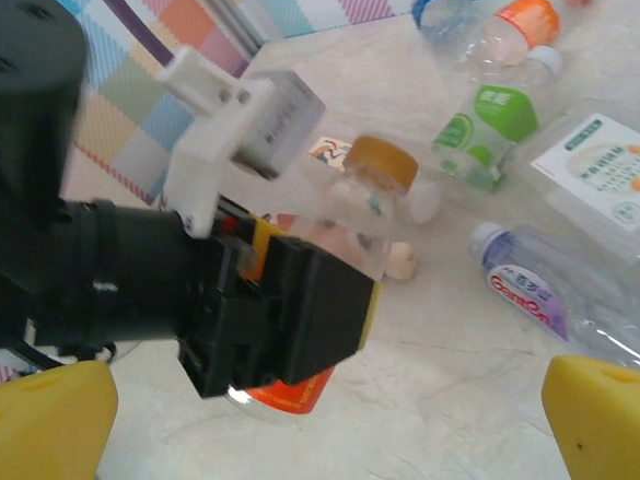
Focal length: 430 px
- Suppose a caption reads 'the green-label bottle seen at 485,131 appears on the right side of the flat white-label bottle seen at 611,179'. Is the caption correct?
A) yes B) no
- B) no
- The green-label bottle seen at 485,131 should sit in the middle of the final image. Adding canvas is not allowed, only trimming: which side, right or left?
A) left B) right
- A) left
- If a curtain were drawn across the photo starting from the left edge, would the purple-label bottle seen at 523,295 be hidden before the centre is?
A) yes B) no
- B) no
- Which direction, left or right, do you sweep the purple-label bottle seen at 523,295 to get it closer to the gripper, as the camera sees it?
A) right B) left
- B) left
